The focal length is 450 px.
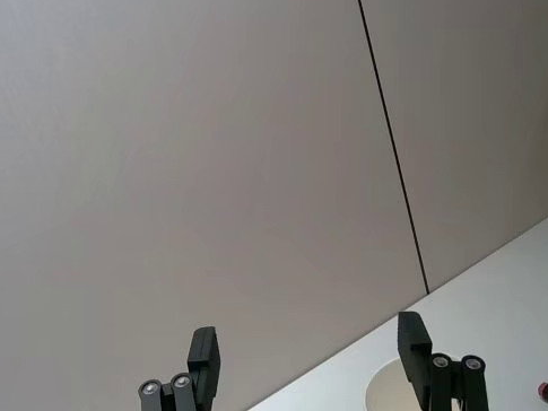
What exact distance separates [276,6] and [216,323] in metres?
0.35

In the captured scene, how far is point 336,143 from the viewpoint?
0.52m

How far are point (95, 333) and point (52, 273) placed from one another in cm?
7.3

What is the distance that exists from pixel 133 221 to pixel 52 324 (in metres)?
0.12

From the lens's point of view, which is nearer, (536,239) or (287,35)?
(287,35)

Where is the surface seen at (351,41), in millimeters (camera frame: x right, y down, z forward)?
(90, -190, 504)

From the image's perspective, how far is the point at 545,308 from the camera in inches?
20.84

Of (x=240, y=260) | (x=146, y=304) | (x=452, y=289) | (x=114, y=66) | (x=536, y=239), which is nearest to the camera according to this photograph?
(x=114, y=66)

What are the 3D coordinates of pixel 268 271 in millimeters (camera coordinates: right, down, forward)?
(-6, 75, 512)

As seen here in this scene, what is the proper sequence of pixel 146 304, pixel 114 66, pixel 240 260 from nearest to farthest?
pixel 114 66 → pixel 146 304 → pixel 240 260

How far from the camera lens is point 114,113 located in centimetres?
41.3

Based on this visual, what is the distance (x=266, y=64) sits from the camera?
0.47 m

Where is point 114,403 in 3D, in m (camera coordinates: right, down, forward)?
(-0.161, 0.201, 0.462)

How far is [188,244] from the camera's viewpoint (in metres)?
0.47

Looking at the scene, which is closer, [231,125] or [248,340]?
[231,125]

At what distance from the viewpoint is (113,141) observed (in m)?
0.42

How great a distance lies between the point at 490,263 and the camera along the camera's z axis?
64.4cm

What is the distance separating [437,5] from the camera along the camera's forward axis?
54.2 centimetres

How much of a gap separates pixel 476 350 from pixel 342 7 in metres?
0.42

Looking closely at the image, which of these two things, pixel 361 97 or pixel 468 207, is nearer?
pixel 361 97

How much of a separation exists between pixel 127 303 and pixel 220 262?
0.334 ft

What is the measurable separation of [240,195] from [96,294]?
171mm

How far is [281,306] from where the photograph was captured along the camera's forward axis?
52.8cm
